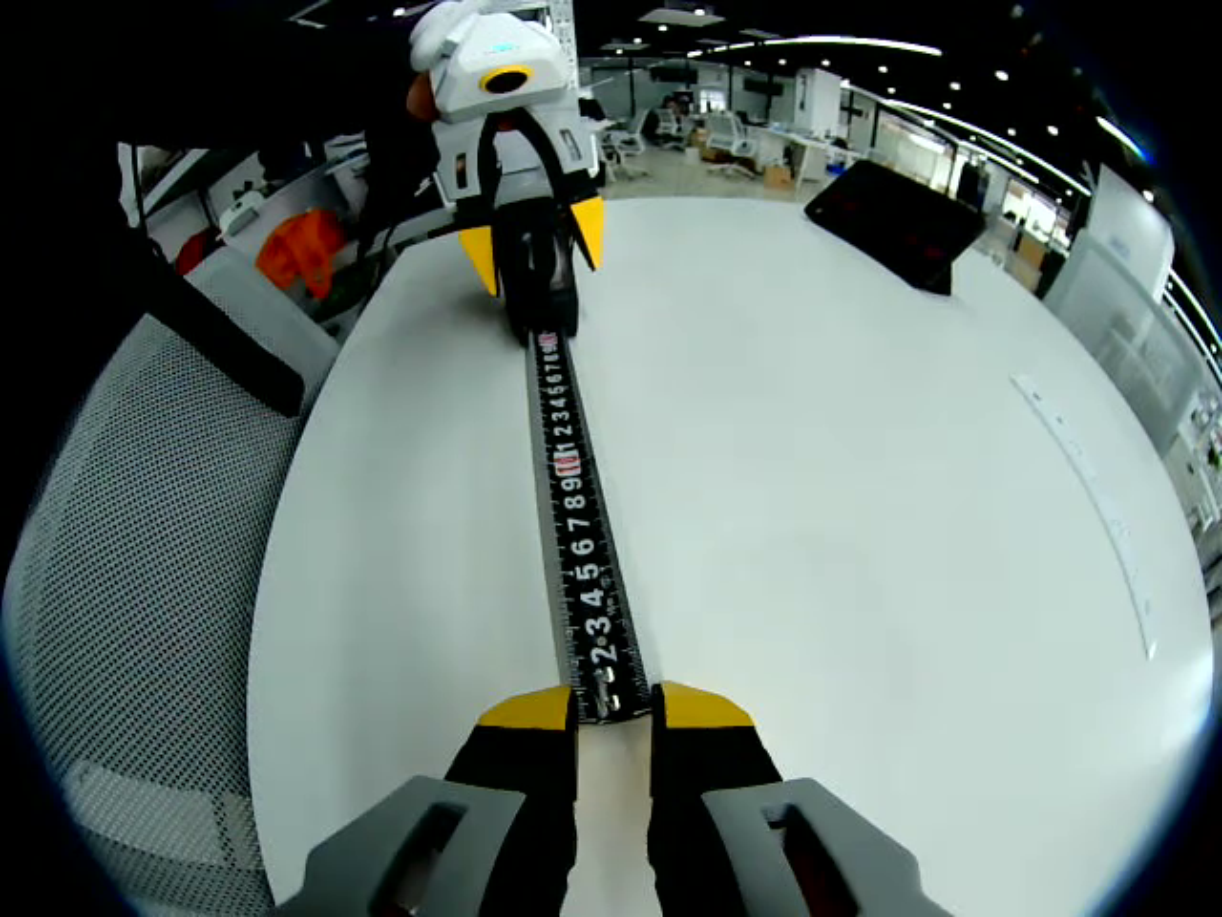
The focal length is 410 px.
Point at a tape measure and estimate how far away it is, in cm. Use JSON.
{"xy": [596, 639], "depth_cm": 12.6}
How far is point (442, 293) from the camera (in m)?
0.295
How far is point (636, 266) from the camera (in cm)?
28.7
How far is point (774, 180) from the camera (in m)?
2.697
